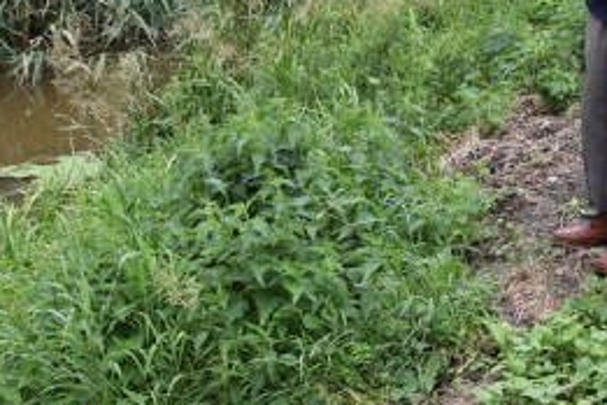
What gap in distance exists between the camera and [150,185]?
13.7 feet

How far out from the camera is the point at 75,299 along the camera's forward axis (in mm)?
3472

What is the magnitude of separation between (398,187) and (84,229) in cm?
123

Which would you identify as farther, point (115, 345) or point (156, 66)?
point (156, 66)

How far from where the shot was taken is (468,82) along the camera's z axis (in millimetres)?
6153

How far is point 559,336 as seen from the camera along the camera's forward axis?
11.2 ft

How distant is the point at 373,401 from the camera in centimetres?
333

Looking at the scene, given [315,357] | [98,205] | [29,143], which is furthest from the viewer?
[29,143]

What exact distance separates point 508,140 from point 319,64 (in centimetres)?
123

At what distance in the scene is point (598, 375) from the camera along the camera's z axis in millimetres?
3214

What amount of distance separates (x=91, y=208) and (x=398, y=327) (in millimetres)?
1470

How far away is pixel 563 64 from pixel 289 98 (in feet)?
5.64

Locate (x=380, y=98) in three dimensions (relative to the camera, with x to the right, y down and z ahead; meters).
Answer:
(0.40, -0.54, 5.52)

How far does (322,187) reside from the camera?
384cm

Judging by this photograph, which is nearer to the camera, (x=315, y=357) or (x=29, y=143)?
(x=315, y=357)

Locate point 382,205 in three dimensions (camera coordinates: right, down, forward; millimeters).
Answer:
(300, 10, 4090)

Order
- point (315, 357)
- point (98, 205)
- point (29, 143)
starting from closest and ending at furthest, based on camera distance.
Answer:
point (315, 357), point (98, 205), point (29, 143)

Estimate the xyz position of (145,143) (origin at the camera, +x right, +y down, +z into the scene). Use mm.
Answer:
(-834, -314, 5589)

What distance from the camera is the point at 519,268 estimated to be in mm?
4005

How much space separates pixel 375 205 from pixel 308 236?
17.0 inches

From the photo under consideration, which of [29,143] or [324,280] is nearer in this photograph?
[324,280]

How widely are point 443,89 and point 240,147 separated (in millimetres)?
2429

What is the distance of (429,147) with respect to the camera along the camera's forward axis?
5.12m
